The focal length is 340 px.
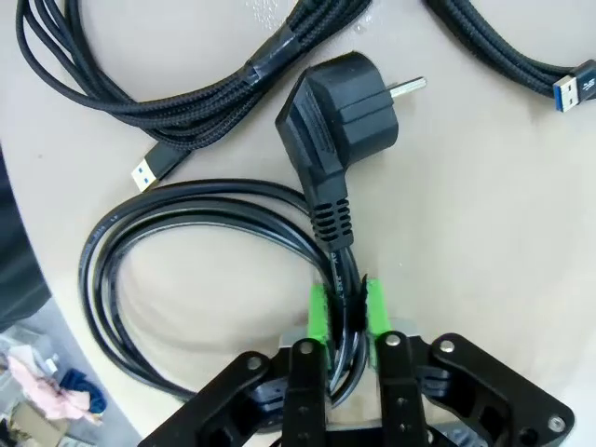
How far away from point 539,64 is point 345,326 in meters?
0.148

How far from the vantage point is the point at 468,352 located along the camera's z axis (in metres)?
0.095

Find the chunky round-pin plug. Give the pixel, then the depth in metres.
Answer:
[339,120], 0.104 metres

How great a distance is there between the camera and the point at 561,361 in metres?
0.176

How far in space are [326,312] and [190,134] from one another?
0.093 m

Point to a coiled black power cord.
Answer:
(120,242)

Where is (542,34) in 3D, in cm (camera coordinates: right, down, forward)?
(11.1, -8.8, 10.6)

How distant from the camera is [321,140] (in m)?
0.112

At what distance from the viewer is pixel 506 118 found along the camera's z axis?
125 mm

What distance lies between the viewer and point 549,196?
0.136m

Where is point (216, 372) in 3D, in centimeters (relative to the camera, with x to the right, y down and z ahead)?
(-5.5, 9.4, 20.5)

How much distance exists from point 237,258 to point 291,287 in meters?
0.031

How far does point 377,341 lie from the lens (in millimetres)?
106

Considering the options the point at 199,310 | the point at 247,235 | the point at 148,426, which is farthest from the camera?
the point at 148,426

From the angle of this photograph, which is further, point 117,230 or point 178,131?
point 117,230

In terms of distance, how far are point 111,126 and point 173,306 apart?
107 mm

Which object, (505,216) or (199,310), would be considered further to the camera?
(199,310)

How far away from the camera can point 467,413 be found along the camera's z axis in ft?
0.299

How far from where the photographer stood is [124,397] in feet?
0.781
